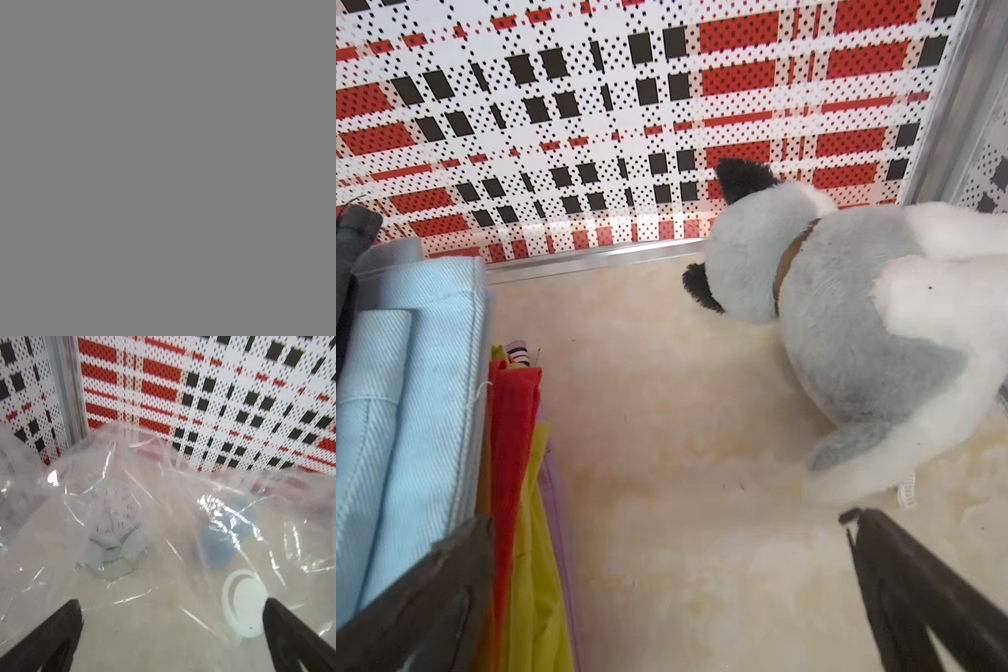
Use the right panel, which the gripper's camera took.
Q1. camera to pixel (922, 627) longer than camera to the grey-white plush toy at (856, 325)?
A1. No

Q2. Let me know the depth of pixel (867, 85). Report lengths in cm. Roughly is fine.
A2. ~35 centimeters

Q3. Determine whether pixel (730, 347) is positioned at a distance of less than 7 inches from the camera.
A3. No

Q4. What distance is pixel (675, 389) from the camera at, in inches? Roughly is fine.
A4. ~12 inches

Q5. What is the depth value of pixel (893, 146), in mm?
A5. ~387 millimeters

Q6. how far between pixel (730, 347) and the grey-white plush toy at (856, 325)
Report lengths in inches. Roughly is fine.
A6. ~5 inches

